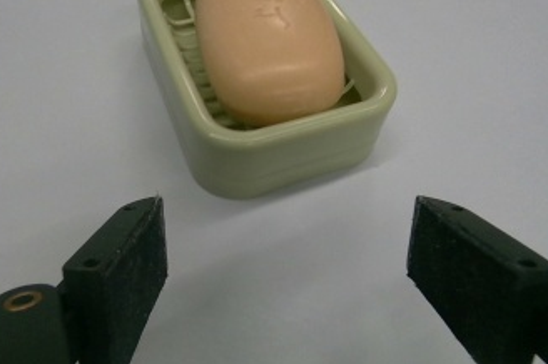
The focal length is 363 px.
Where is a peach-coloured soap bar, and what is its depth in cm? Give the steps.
Position in the image: (268, 50)
Endpoints: (204, 63), (343, 63)
Span in the image = 343 - 204 = 139 px
Real span ≈ 5.3 cm
Distance from the camera = focal length × real span / span in the image = 363 × 5.3 / 139 = 13.8 cm
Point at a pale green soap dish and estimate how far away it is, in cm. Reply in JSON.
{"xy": [287, 144], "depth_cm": 12.8}
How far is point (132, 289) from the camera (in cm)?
7.5
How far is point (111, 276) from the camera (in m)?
0.066
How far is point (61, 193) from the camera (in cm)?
14.4
